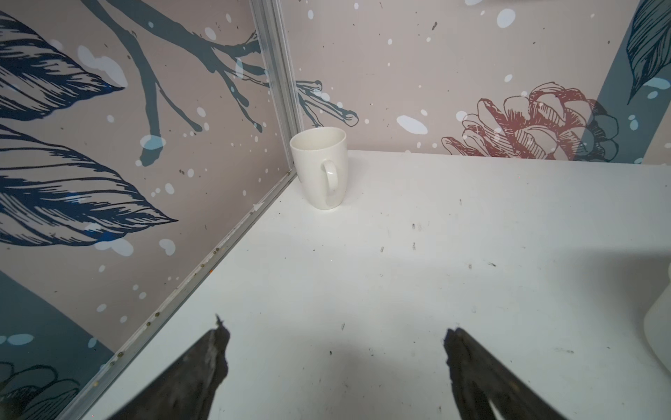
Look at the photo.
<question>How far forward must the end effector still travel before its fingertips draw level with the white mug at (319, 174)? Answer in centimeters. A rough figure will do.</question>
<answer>In the pointing direction, the distance still to close between the jaws and the white mug at (319, 174) is 24cm.</answer>
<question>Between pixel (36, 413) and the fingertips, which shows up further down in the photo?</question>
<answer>In the photo, pixel (36, 413) appears further down.</answer>
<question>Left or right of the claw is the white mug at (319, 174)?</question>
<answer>To reach the white mug at (319, 174), the hand has to go left.</answer>
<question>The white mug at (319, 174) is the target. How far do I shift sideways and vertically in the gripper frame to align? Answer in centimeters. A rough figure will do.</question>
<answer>Aligning the claw with the white mug at (319, 174) in the end effector's frame takes 2cm to the left and 2cm down.</answer>
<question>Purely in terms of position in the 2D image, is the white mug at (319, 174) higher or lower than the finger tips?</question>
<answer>The white mug at (319, 174) is higher in the 2D image.</answer>
